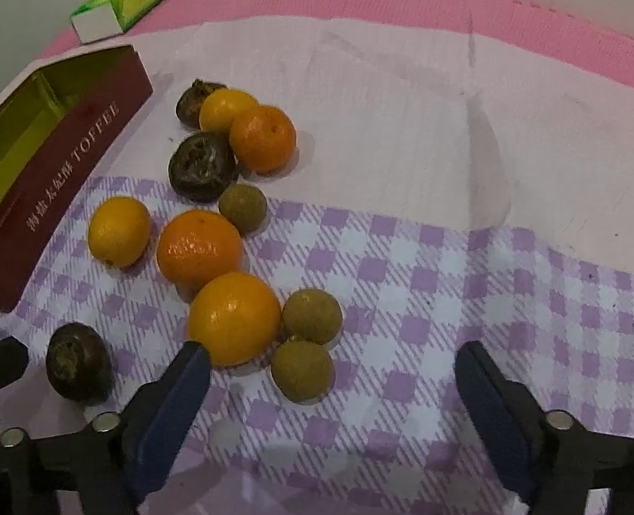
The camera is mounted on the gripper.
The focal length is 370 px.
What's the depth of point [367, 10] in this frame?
12.7 in
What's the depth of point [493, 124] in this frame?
8.4 in
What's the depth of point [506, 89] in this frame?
9.2 in
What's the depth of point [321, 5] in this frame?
13.3 in
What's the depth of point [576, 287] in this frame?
6.0 in
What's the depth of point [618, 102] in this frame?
8.8 in
